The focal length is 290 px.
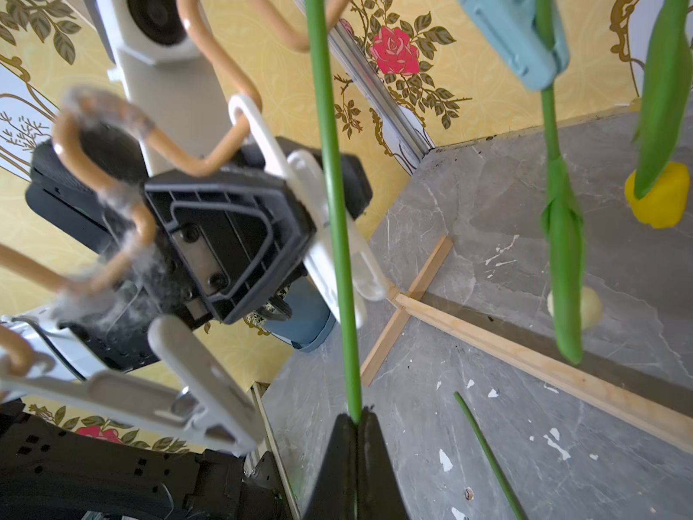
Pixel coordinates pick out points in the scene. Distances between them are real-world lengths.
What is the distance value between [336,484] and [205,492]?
0.414 metres

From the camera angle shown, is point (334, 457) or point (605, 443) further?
point (605, 443)

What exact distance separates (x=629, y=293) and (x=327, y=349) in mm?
462

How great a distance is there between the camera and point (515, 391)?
0.314 metres

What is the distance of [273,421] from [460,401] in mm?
393

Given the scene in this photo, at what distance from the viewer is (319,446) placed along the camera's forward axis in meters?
0.461

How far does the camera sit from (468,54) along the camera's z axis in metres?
0.534

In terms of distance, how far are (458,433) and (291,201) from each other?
0.340 meters

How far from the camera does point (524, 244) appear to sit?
0.412 metres

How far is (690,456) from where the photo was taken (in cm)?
21.0

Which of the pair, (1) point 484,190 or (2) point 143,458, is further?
(1) point 484,190

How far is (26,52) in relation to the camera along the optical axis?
473 mm

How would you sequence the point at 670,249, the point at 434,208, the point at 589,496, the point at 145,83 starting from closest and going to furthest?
the point at 145,83 → the point at 589,496 → the point at 670,249 → the point at 434,208

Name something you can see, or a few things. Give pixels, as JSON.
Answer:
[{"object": "white peg", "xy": [302, 170]}, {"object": "tulip stem", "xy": [332, 202]}]

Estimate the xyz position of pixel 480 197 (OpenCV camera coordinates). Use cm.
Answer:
(24.5, -10.5, 53.0)

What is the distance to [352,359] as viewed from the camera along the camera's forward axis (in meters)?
0.087

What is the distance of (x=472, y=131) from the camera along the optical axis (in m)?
0.664

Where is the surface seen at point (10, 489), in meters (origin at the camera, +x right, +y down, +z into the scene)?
(-0.309, 0.197, 0.273)
